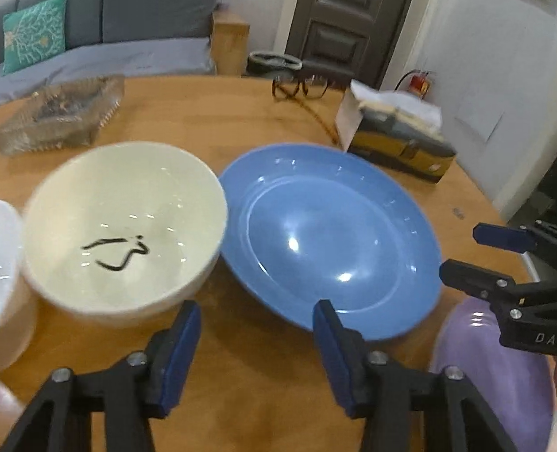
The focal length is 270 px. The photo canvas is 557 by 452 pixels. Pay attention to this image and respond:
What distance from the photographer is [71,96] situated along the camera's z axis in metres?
0.282

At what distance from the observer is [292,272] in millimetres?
191

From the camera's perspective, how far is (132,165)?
0.159m

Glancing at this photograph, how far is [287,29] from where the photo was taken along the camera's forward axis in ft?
4.399

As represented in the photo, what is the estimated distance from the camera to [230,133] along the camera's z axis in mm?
310

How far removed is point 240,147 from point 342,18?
1901mm

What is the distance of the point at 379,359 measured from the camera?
0.078 metres

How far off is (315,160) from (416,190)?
0.161 m

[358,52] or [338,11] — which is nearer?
[338,11]

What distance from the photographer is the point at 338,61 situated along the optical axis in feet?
5.768

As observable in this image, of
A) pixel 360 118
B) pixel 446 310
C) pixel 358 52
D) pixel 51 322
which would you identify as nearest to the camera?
pixel 51 322

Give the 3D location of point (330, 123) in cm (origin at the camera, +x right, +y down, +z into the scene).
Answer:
(8.2, -15.7, 39.1)

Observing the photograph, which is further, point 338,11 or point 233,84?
point 338,11

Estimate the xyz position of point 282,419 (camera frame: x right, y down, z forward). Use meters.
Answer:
(0.005, 0.111, 0.127)

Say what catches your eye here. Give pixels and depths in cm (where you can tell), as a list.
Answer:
- purple plate (493, 384)
- cream bowl (125, 220): 16.6 cm
- glass tray (59, 118)
- blue plate (329, 238): 22.3 cm
- round wooden table (258, 415): 12.6 cm

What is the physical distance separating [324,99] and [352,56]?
5.672 ft

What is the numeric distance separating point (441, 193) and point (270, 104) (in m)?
0.291

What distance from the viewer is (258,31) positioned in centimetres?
131.3
